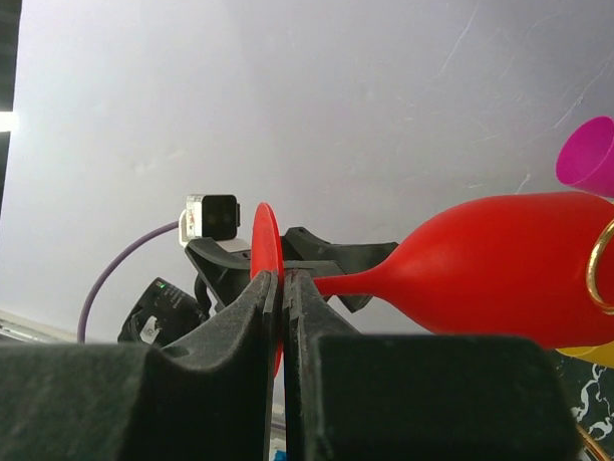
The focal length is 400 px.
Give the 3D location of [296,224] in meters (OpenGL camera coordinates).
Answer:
(-0.017, 0.010, -0.652)

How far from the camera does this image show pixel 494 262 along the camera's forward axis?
161 mm

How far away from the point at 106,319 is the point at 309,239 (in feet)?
1.854

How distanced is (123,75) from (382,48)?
39.0 centimetres

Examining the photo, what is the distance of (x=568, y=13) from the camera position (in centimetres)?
52.3

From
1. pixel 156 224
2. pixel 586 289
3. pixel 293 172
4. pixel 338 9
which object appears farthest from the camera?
pixel 156 224

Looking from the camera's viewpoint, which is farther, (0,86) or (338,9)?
(0,86)

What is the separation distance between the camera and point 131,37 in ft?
1.893

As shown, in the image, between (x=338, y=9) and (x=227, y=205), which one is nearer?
(x=227, y=205)

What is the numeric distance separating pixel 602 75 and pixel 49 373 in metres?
0.707

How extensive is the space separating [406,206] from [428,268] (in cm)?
47.1

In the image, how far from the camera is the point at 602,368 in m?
0.512

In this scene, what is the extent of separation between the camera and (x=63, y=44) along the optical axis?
1.935 ft

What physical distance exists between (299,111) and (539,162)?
36.6cm

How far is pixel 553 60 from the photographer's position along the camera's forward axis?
54.3 centimetres

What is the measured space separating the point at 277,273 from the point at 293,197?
0.503 metres

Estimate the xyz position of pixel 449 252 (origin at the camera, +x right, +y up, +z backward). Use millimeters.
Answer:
(61, -9, -169)

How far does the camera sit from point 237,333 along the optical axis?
8.3 cm

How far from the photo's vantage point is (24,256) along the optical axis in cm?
71.7

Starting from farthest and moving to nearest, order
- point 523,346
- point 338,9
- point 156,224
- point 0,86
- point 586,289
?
point 0,86 → point 156,224 → point 338,9 → point 586,289 → point 523,346

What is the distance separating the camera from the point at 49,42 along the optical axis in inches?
23.25

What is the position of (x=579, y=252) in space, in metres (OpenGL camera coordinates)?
(0.106, -0.009, -0.153)

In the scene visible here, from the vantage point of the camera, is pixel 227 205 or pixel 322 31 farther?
pixel 322 31
